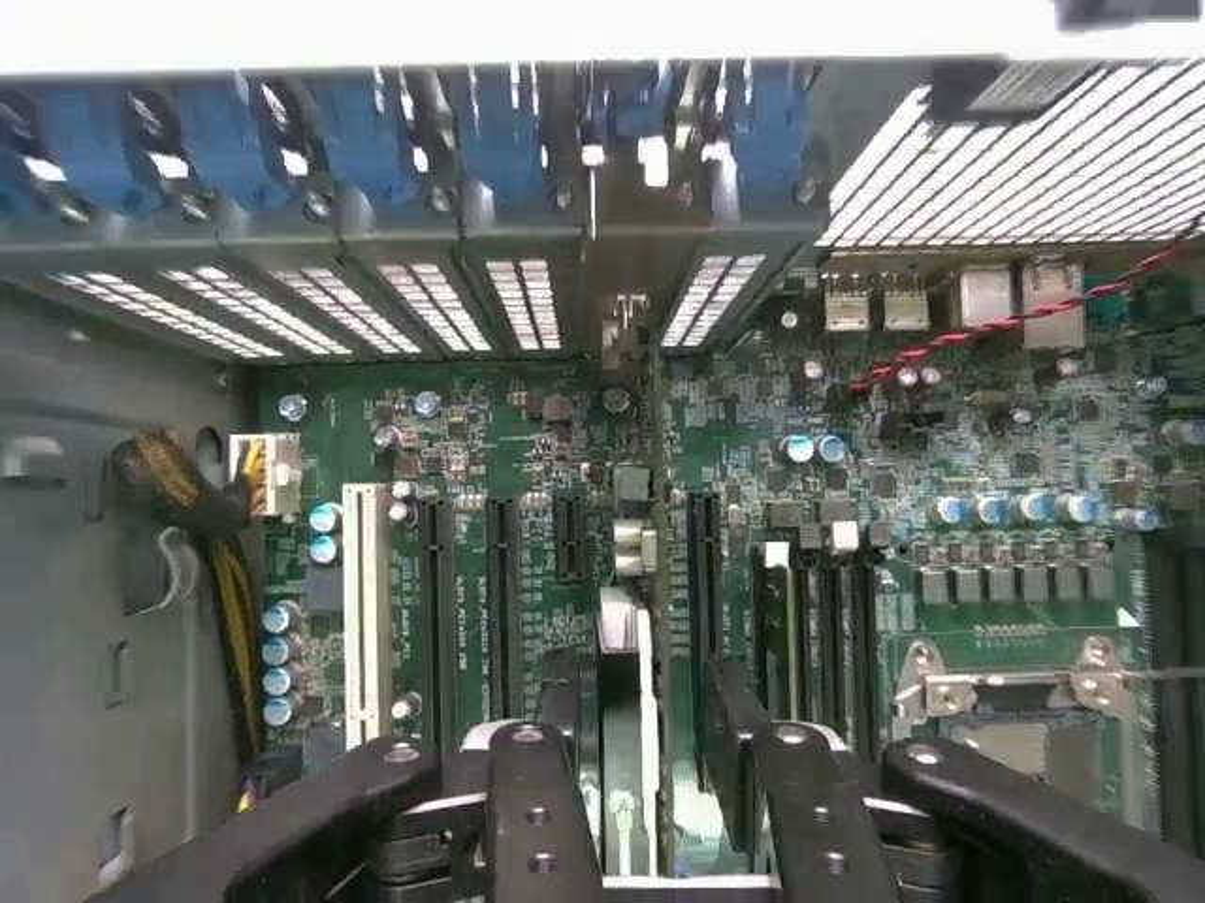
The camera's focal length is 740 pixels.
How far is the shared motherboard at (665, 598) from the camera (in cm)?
22.9
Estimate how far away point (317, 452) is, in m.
0.229
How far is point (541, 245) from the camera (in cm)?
13.0
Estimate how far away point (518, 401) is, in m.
0.231
